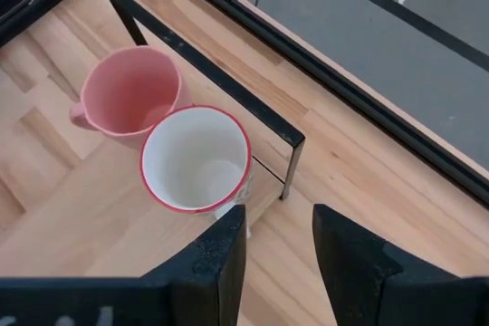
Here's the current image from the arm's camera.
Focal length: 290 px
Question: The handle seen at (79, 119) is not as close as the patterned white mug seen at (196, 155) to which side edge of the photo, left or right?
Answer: Right

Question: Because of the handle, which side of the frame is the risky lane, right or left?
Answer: Left

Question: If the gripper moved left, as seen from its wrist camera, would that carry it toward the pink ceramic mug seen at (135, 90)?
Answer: Yes

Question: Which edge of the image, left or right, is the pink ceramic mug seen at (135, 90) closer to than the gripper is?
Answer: Left

